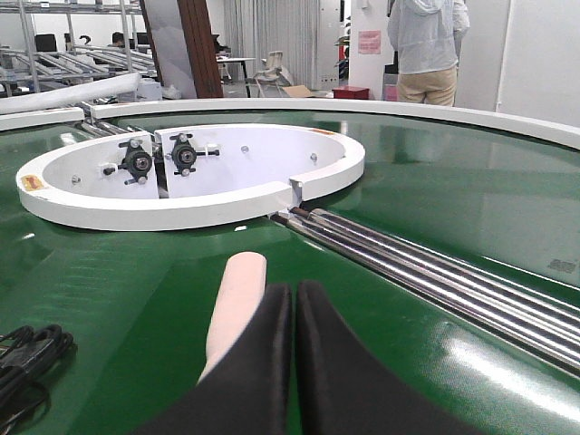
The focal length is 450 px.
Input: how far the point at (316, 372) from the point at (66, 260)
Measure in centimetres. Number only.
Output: 54.8
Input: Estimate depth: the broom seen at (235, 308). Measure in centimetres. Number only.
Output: 34.2
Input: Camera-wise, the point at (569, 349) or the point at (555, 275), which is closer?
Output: point at (569, 349)
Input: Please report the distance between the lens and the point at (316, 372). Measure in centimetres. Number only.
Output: 7.6
